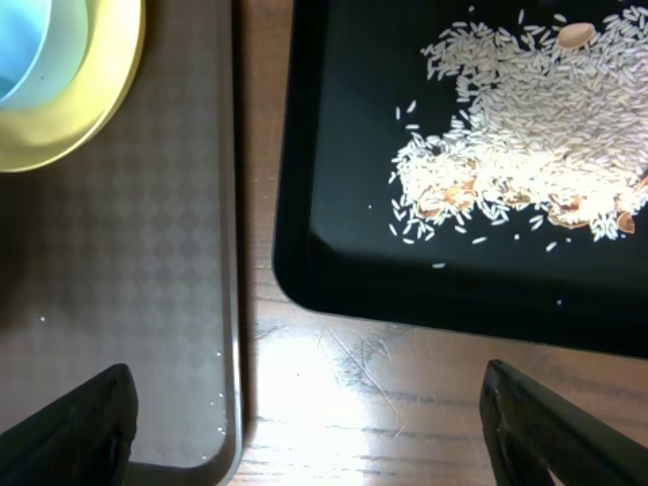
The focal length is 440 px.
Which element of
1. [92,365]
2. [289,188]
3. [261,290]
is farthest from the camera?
[92,365]

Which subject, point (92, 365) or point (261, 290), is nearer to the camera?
point (261, 290)

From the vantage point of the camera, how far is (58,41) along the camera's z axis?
0.723ft

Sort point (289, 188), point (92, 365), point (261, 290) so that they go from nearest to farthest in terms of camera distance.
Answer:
point (289, 188)
point (261, 290)
point (92, 365)

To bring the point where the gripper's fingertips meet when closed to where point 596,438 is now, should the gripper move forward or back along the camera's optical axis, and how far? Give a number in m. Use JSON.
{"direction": "back", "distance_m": 0.031}

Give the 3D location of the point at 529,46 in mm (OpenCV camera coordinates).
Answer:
(102, -98, 222)

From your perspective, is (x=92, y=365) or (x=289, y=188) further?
(x=92, y=365)

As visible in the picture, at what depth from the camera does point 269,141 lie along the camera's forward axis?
0.25 metres

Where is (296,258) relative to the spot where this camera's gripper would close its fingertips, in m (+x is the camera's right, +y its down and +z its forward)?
(-0.010, -0.026, 0.151)

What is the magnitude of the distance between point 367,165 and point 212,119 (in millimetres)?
93

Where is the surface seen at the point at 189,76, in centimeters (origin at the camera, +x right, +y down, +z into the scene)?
(-7.8, -9.7, 24.9)

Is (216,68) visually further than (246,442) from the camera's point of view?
No

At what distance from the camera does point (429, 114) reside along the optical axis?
0.769ft

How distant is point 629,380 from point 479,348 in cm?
7.8

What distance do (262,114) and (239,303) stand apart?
112mm

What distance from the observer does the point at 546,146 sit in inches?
8.68

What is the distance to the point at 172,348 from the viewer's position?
0.898ft

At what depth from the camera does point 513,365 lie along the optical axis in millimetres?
249

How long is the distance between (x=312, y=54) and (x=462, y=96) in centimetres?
8.2

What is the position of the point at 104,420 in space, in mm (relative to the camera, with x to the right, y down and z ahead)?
(-41, 33, 79)

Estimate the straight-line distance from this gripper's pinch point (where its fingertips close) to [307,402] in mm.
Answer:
185

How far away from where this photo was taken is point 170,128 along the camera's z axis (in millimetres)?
254

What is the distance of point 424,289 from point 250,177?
0.387ft

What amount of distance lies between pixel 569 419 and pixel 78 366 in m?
0.30

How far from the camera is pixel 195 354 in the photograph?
0.27m

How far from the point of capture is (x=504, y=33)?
224 mm

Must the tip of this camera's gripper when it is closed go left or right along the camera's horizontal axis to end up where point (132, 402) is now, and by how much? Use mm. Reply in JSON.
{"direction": "left", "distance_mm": 37}
